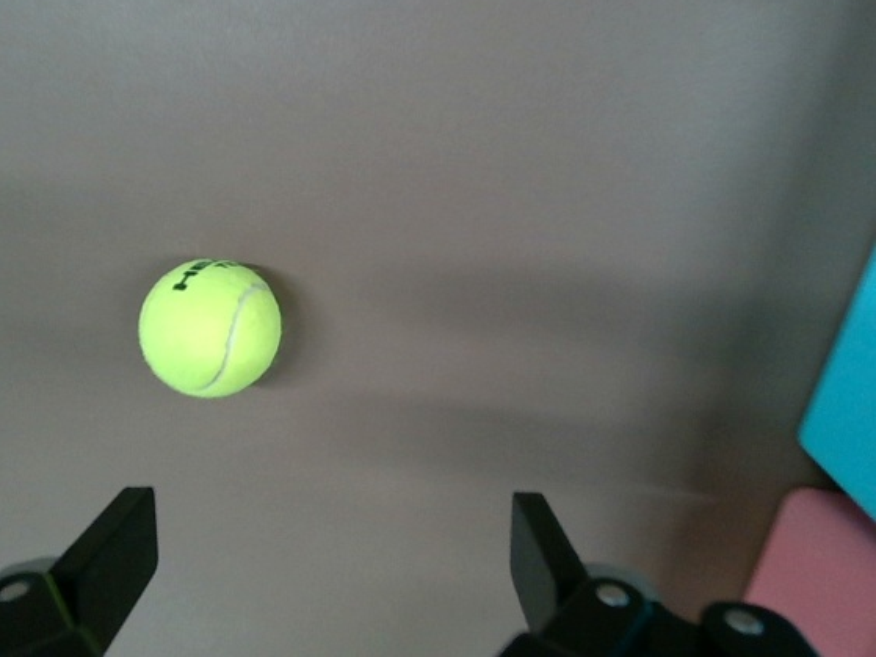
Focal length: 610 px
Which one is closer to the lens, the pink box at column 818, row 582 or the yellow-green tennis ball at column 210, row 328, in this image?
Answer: The yellow-green tennis ball
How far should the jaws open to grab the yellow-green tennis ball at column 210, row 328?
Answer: 2.5 inches
